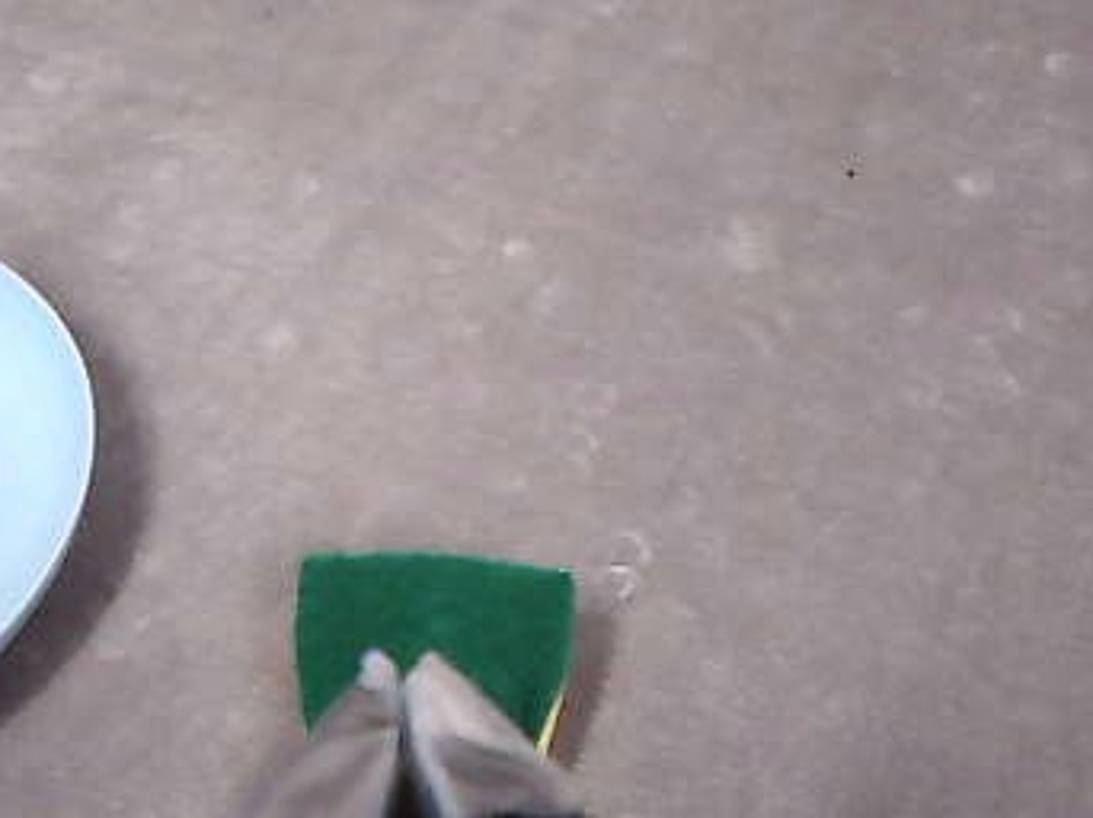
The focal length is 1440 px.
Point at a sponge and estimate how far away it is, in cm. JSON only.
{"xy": [496, 618], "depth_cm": 34.3}
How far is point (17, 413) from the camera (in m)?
0.412
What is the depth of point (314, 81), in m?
0.532
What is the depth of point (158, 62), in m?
0.539
